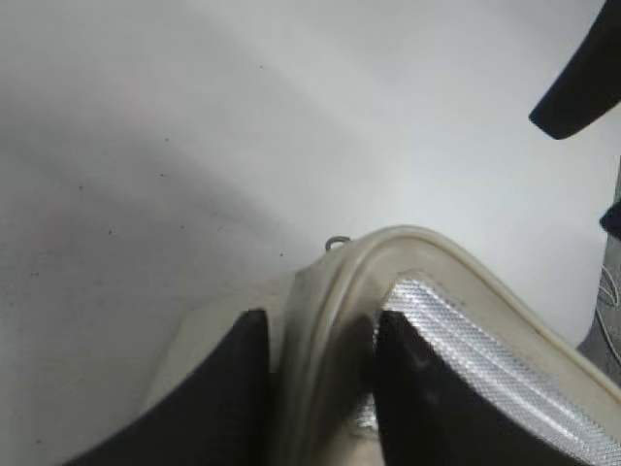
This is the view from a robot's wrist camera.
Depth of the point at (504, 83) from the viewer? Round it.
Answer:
39 centimeters or so.
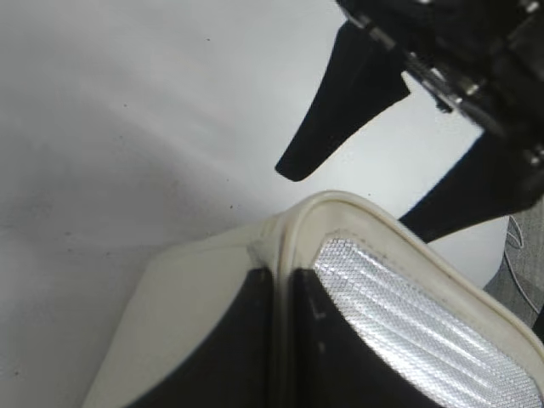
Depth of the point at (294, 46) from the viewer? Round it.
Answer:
32 centimeters or so.
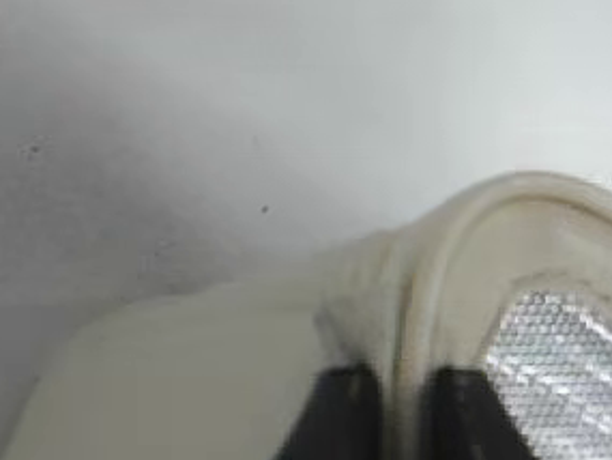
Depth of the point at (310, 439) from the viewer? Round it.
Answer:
10 centimeters or so.
